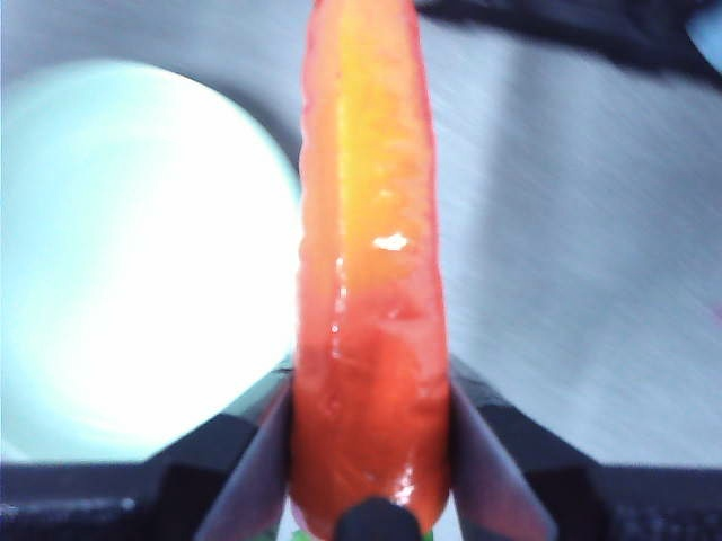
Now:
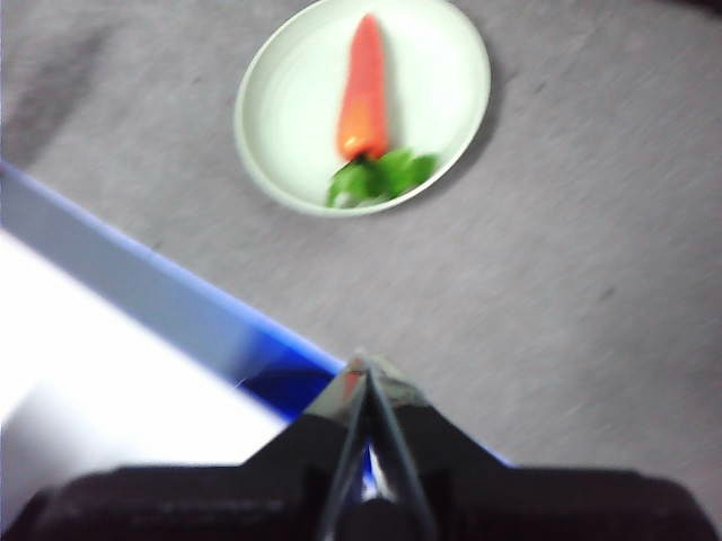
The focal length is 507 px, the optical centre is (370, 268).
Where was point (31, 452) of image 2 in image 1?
out of view
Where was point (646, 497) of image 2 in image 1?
on the gripper
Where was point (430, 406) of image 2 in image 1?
on the gripper
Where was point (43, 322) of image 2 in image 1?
out of view
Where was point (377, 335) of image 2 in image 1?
out of view
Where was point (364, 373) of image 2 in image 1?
on the gripper
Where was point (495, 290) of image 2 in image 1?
out of view
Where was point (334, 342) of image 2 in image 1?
out of view
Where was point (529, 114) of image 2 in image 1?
hidden
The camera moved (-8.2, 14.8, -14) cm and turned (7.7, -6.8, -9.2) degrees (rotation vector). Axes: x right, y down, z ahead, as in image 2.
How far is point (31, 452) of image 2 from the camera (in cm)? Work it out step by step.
Same point in image 1: out of view, so can't triangulate
Estimated depth ≈ 37.9 cm
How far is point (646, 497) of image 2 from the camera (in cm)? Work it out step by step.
Same point in image 1: it moves with the camera, so can't triangulate
Estimated depth ≈ 5.5 cm
